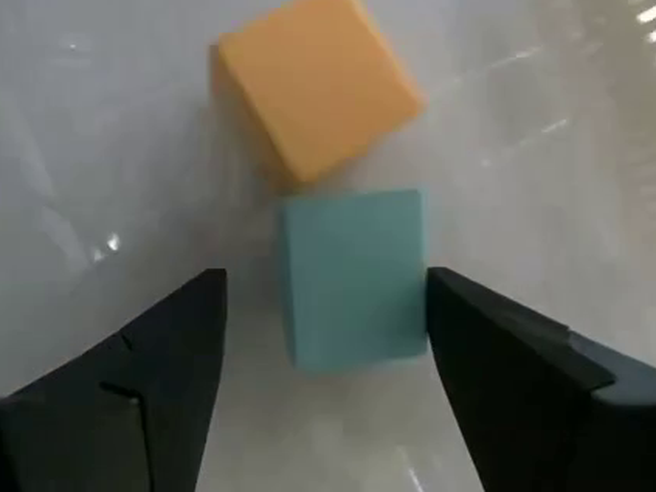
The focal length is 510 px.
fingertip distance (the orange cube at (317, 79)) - 4.8 centimeters
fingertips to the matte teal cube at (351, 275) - 1.0 centimeters
